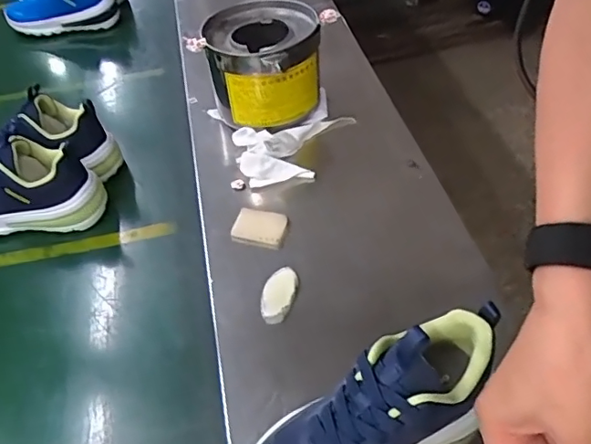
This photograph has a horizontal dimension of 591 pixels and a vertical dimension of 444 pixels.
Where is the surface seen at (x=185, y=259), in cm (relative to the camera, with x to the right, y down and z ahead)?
(-11.9, 4.1, 56.8)

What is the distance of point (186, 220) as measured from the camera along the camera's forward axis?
60.8cm

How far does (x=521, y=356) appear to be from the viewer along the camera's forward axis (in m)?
0.291

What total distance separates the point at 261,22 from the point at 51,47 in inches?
18.21

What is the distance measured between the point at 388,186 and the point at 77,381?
379 mm

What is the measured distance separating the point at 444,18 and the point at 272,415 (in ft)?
6.097

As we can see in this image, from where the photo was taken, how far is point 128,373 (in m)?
0.486

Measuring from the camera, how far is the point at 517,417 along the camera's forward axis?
11.43 inches

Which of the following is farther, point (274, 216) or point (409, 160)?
point (409, 160)

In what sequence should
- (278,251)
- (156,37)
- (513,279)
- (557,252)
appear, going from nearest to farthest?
(557,252) → (278,251) → (156,37) → (513,279)

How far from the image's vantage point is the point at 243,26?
0.664m

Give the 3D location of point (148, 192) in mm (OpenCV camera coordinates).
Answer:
(-190, -38, 674)

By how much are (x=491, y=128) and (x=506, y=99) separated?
0.127 meters

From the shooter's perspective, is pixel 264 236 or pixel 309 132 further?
pixel 309 132

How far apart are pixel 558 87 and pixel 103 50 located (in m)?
0.845

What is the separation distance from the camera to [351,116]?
0.679 m

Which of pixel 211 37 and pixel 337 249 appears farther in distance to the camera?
pixel 211 37

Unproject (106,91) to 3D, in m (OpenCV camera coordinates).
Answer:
(-0.296, -0.203, 0.816)

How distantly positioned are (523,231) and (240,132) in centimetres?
94.0

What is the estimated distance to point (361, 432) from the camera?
1.109ft

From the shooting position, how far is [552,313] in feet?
0.927

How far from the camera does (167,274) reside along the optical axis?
0.558 metres

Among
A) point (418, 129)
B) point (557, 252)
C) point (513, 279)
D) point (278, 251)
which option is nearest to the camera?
point (557, 252)
